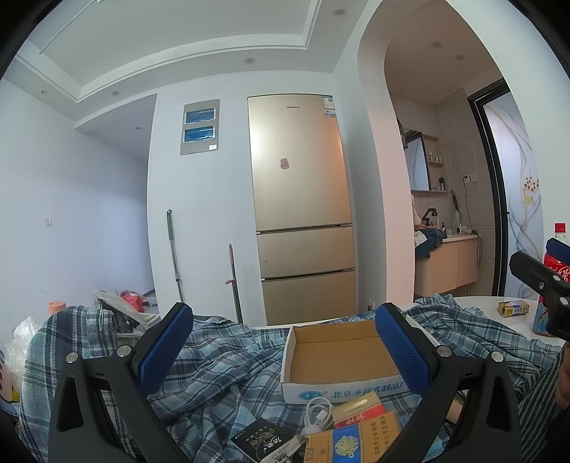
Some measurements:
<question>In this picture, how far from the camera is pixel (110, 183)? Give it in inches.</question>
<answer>92.2 in</answer>
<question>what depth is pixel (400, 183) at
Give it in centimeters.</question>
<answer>127.3 cm</answer>
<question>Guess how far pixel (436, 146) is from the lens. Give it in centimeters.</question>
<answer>174.1 cm</answer>
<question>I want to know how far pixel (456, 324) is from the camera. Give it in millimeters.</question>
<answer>316 mm</answer>
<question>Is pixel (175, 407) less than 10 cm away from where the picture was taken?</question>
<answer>no</answer>
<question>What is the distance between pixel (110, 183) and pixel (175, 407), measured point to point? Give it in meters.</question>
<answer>3.371 m</answer>
